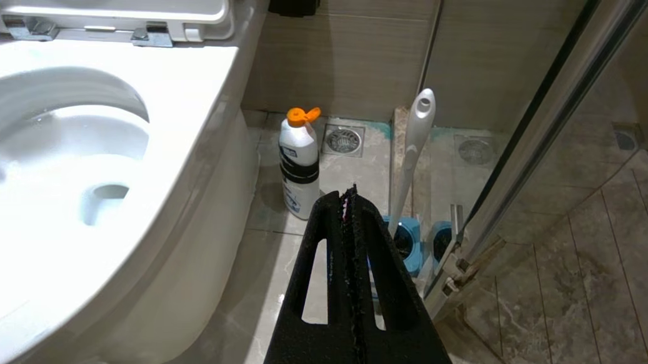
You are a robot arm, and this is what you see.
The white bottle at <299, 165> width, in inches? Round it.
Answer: For the white bottle at <299, 165>, the width is 3 in.
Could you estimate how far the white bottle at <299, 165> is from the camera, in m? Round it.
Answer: The depth of the white bottle at <299, 165> is 0.70 m.
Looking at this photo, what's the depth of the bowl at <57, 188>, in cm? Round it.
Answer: In this image, the depth of the bowl at <57, 188> is roughly 58 cm.
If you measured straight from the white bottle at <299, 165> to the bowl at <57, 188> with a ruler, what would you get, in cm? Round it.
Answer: In the real scene, the white bottle at <299, 165> and the bowl at <57, 188> are separated by 38 cm, point to point.
